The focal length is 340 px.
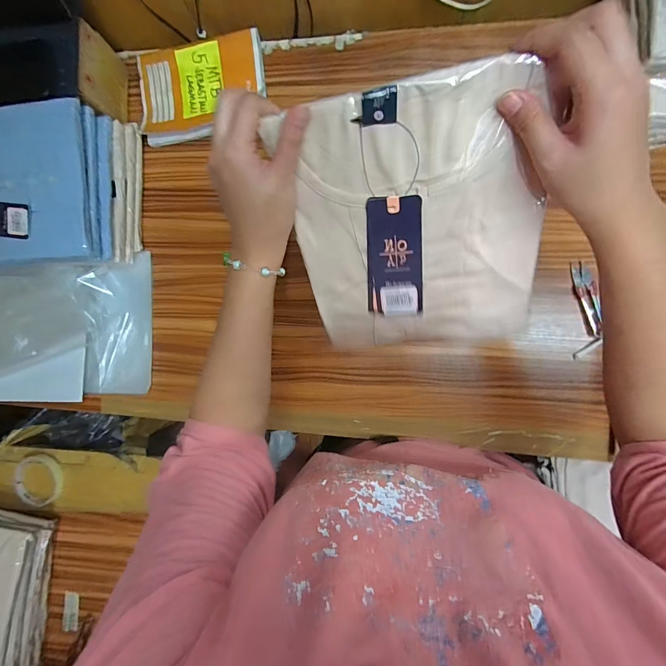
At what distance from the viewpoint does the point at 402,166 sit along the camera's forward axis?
0.265 metres

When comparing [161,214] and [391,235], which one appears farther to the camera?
[161,214]

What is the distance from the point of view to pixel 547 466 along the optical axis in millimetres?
724

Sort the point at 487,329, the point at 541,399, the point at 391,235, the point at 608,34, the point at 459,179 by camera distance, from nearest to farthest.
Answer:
the point at 608,34 → the point at 459,179 → the point at 391,235 → the point at 487,329 → the point at 541,399

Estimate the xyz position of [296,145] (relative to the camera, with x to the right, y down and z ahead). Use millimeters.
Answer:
(-28, -141, 258)

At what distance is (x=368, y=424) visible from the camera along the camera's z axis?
51.2cm

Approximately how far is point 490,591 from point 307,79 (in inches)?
25.54

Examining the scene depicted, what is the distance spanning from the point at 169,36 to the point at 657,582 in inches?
33.74

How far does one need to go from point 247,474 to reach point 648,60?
1.956 feet

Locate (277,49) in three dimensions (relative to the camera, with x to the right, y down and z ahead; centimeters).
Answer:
(-8.9, -44.9, 54.6)

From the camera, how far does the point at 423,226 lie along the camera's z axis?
11.38 inches

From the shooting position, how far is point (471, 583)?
20.9 centimetres

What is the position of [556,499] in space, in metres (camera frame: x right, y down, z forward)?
(0.162, 0.120, 0.250)

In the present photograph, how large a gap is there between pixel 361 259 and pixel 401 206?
59 mm

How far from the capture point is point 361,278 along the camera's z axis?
13.10 inches

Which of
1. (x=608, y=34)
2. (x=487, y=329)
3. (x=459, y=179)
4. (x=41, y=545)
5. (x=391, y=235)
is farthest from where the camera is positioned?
(x=41, y=545)

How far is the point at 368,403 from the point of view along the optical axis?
1.694 feet

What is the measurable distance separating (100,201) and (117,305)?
0.158 meters

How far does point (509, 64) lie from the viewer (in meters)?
0.220

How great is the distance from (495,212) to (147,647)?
0.359 metres

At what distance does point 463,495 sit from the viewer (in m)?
0.264

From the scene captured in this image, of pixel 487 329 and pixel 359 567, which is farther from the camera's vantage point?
pixel 487 329

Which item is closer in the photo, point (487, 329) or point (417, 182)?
point (417, 182)
